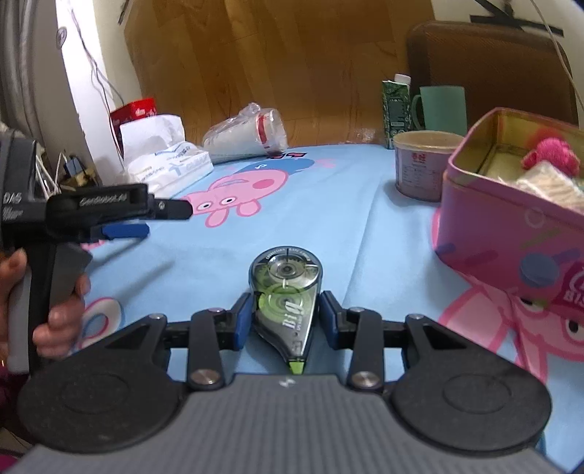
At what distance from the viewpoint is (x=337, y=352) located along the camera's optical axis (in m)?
0.125

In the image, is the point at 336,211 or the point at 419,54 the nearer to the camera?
the point at 336,211

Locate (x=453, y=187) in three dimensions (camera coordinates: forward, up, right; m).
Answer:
(0.140, 0.028, 0.102)

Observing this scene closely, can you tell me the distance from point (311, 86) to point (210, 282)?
1.492ft

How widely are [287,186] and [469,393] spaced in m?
0.317

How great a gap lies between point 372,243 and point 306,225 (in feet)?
0.228

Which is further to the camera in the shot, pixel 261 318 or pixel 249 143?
pixel 249 143

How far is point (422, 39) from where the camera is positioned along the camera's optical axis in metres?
0.345

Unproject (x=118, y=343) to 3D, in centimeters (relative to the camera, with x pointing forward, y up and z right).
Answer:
(7.0, -3.5, -5.3)

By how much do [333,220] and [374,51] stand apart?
1.256 ft

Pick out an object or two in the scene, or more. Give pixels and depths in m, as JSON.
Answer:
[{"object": "grey-and-green correction tape", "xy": [285, 305], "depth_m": 0.125}, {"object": "tin", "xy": [504, 232], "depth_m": 0.120}, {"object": "cloth", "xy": [329, 203], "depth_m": 0.280}]

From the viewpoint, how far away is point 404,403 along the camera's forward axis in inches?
1.77

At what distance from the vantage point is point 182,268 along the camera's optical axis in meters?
0.234

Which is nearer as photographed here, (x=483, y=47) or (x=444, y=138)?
(x=444, y=138)

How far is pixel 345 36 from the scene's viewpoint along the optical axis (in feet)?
1.326

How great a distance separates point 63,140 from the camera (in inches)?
25.92

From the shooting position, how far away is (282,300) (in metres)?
0.127

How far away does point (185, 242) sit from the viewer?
10.77 inches
